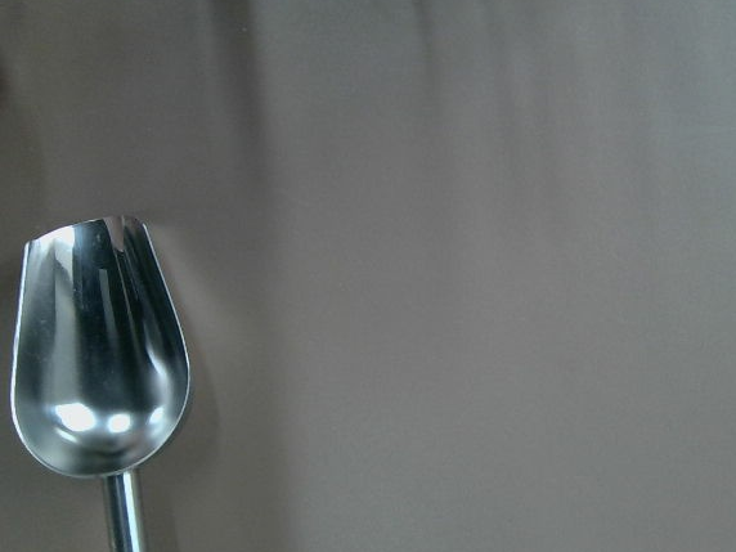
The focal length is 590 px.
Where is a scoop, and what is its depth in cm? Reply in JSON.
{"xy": [101, 360], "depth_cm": 33.8}
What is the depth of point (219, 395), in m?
0.367
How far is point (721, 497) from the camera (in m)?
0.378
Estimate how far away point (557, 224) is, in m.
0.373
